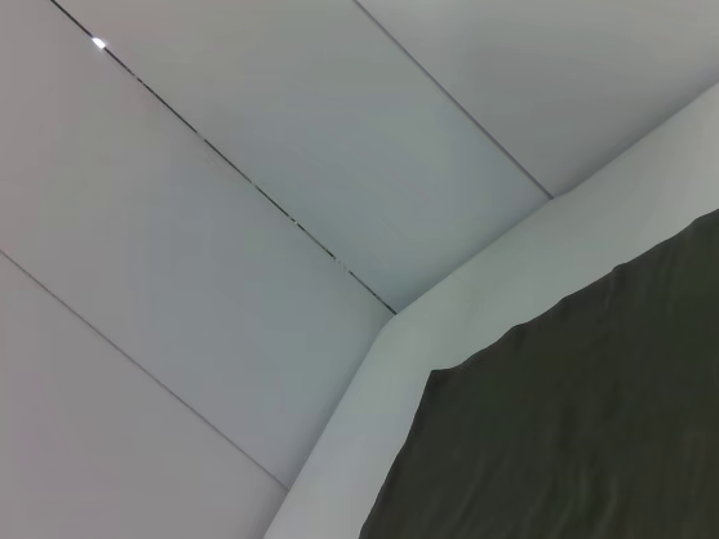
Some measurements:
Prompt: Point (30, 315) is it farther from camera than point (439, 243)?
Response: no

Prompt: If you measured straight from point (106, 312) to point (346, 339) with a ruler, what would you get? Tell me briefly.
Response: Around 0.385 m.

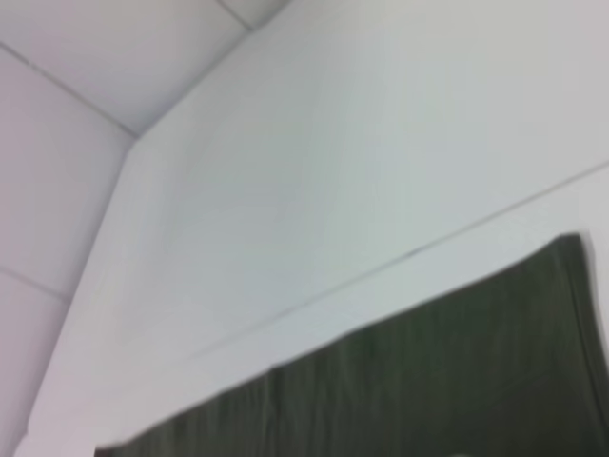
Prompt: Point (82, 166) is it farther from camera than point (398, 332)?
Response: yes

Prompt: If you measured straight from point (593, 204) to point (180, 107) with a ruler, what would you get? Tell me briefly.
Response: Around 0.877 m.

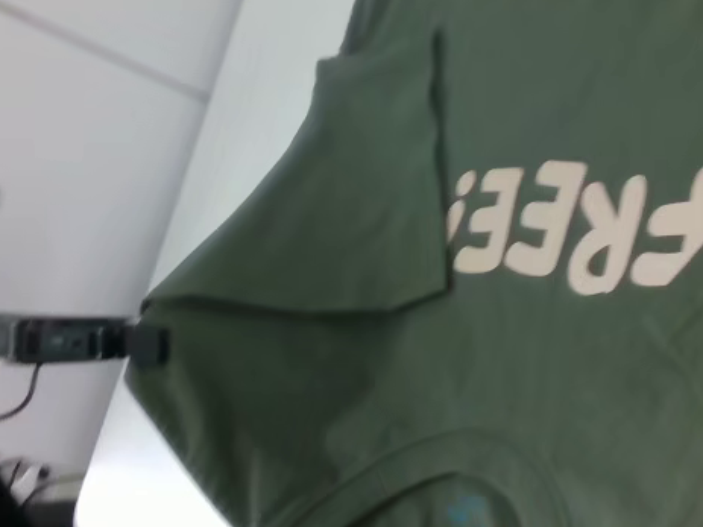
Prompt: Point (34, 75) is it farther from camera than point (313, 258)?
Response: yes

Prompt: If you measured straight from point (34, 75) to point (52, 240) with a ruler, what would you get? Tell me briefly.
Response: Around 0.154 m.

